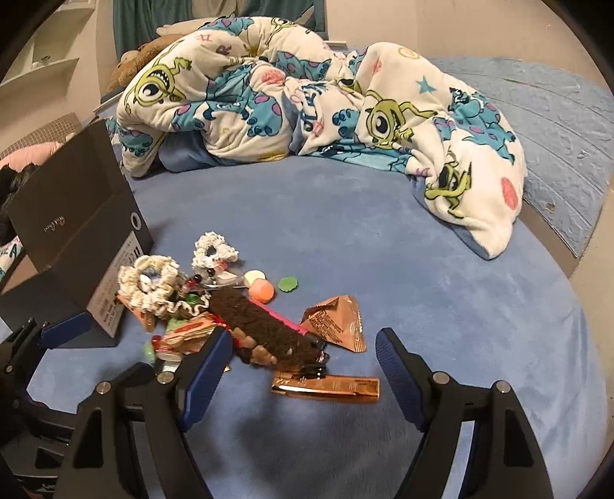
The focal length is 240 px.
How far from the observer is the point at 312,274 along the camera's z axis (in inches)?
10.08

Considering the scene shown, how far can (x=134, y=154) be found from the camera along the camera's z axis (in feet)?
1.885

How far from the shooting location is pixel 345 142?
0.541m

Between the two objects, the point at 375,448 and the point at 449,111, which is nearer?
the point at 375,448

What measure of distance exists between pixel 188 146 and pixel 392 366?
725 mm

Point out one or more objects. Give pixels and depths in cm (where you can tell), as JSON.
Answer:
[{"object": "cartoon-print blanket", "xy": [326, 96], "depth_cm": 52.0}, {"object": "dark open box", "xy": [77, 227]}, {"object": "brown fuzzy hair clip", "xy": [265, 326], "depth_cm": 16.3}, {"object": "copper bar packet", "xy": [326, 388], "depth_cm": 15.4}]

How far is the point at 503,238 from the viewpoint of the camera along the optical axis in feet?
0.765

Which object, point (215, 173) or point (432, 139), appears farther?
point (215, 173)

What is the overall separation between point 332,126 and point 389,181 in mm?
248

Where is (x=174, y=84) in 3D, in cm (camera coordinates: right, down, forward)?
(-34.2, -47.9, 41.5)

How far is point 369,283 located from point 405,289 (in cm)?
3.9

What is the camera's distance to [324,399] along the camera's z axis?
0.152 metres

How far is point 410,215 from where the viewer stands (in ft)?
1.054

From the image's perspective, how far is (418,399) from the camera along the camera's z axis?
0.209ft

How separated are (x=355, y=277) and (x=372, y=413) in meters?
0.140

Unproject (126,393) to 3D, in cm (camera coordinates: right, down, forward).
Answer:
(-6.9, 5.0, 6.2)

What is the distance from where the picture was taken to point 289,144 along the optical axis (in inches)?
22.58

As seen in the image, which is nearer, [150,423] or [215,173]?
[150,423]
